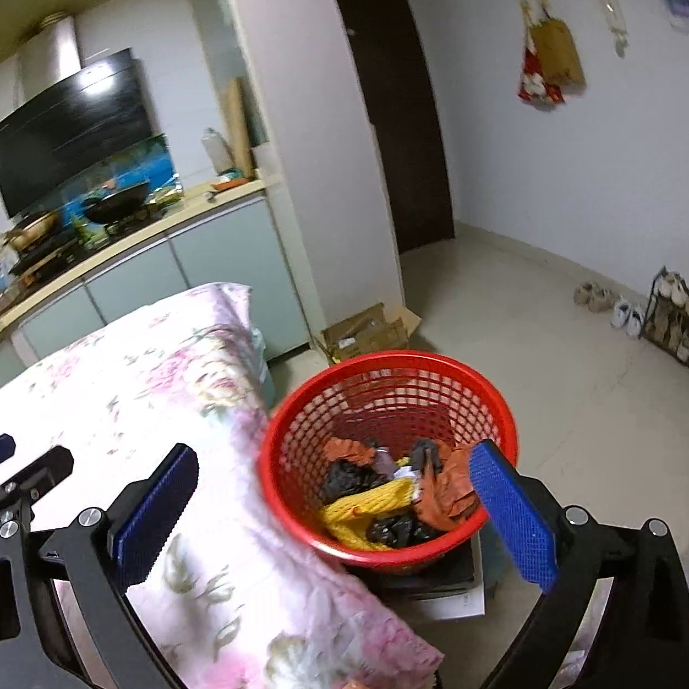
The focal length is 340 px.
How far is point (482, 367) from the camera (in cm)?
119.6
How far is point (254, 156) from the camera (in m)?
1.02
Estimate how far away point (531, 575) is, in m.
0.06
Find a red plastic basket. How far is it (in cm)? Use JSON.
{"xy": [399, 398], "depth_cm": 35.2}
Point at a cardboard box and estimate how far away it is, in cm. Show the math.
Position in the image: (378, 328)
Opposite edges: (316, 342), (420, 319)
Size in the image = sqrt((420 - 316)**2 + (342 - 319)**2) = 107 px
True size ~ 37.5 cm
Distance = focal length * true size / size in the image = 340 * 37.5 / 107 = 119.2 cm
